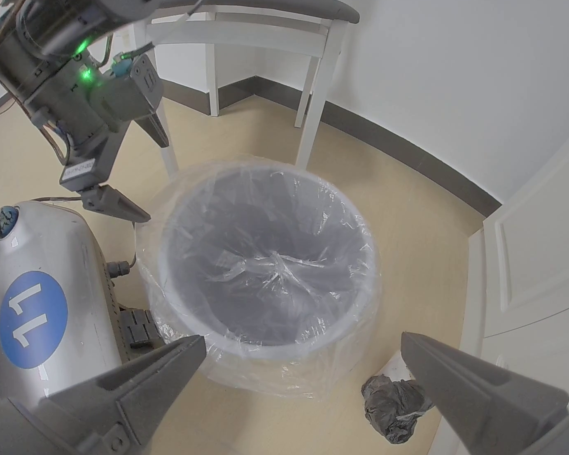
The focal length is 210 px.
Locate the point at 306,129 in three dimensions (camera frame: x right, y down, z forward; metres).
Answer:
(0.042, -0.200, 0.413)

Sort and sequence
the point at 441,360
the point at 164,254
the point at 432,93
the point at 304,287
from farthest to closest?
the point at 432,93 > the point at 304,287 > the point at 164,254 > the point at 441,360

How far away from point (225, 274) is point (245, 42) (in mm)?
366

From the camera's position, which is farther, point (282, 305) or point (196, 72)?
point (196, 72)

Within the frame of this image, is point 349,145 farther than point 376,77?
Yes

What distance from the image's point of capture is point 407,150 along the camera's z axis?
0.725 metres

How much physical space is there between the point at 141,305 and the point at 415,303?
2.012 ft

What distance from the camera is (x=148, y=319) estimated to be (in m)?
0.280

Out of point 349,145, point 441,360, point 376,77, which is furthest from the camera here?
point 349,145

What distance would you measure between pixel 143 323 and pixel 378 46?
0.933m

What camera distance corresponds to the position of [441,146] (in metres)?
0.636

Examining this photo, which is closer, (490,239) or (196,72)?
(490,239)

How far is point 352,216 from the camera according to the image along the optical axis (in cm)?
24.9

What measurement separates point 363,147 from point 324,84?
0.517 meters

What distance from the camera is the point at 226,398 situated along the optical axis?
1.001ft

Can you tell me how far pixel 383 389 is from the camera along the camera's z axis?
0.260 m

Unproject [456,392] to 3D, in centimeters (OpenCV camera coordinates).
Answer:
(5.5, 5.3, 4.4)

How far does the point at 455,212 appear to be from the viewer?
0.660 m

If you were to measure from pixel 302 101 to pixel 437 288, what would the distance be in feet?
2.429

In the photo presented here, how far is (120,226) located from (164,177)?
0.183 metres

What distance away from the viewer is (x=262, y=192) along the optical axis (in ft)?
0.930

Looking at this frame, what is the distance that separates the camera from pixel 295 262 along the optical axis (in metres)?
0.287

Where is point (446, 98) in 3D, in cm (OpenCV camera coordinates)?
(52.3, -42.8, 52.0)
